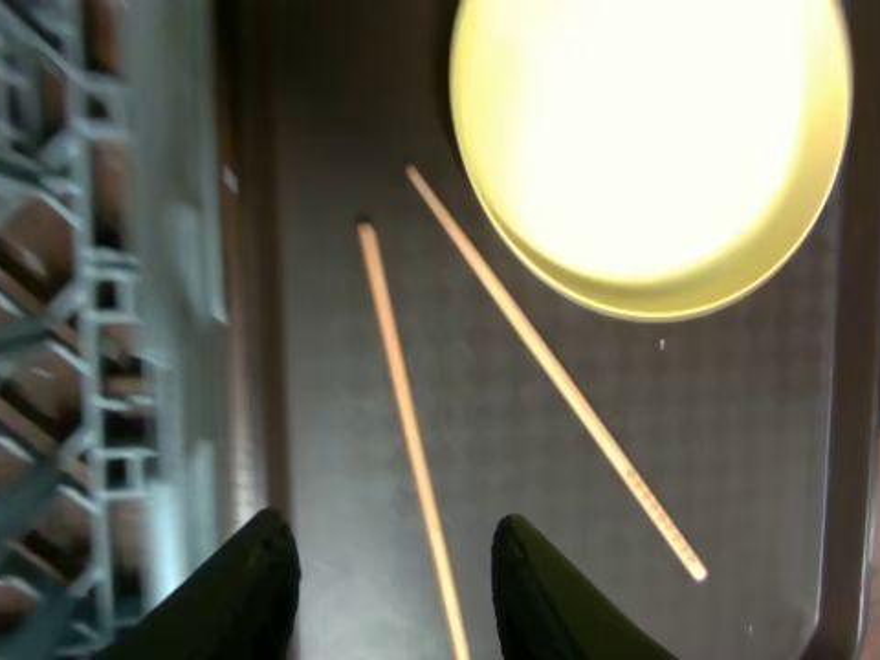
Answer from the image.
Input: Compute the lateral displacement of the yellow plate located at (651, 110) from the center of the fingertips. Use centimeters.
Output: Looks like 11.4 centimeters right.
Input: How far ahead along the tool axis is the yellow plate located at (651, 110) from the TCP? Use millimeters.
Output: Around 207 millimeters forward.
